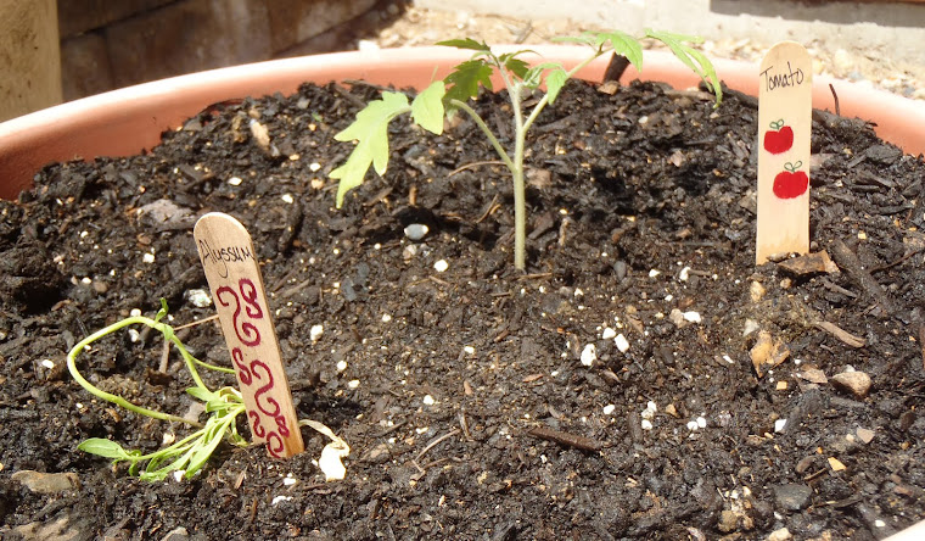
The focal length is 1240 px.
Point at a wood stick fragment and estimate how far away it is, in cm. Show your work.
Pixel: (861, 275)
Opposite edges: (833, 241), (893, 313)
Size in the image = sqrt((893 - 833)^2 + (313 - 241)^2) = 94 px
Real size: about 3.8 cm
Distance = focal length * real size / size in the image = 1240 * 3.8 / 94 = 50.1 cm
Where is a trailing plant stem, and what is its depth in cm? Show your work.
Pixel: (119, 399)
Opposite edges: (68, 352), (228, 371)
Size in the image = sqrt((228 - 68)^2 + (371 - 352)^2) = 161 px
Real size: about 5.8 cm
Distance = focal length * real size / size in the image = 1240 * 5.8 / 161 = 44.7 cm
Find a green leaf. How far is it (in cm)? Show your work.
Pixel: (368, 141)
Opposite edges: (337, 207), (394, 93)
Size in the image = sqrt((394 - 337)^2 + (207 - 93)^2) = 127 px
Real size: about 4.8 cm
Distance = focal length * real size / size in the image = 1240 * 4.8 / 127 = 46.9 cm
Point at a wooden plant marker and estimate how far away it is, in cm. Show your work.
Pixel: (250, 332)
Opposite edges: (213, 212), (286, 456)
Size in the image = sqrt((286 - 213)^2 + (456 - 212)^2) = 255 px
Real size: about 8.7 cm
Distance = focal length * real size / size in the image = 1240 * 8.7 / 255 = 42.3 cm
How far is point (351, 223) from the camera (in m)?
0.561
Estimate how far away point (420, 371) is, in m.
0.495
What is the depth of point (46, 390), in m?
0.476
